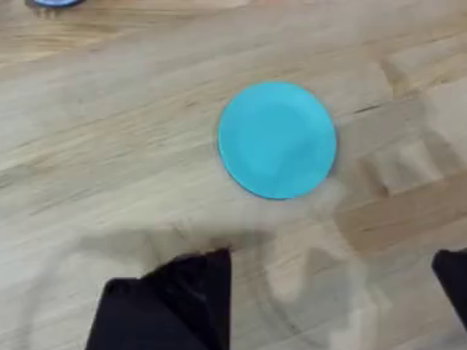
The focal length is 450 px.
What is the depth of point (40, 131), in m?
0.408
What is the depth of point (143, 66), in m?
0.428
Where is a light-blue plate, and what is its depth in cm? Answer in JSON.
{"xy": [277, 131], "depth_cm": 43.4}
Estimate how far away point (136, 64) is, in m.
0.427
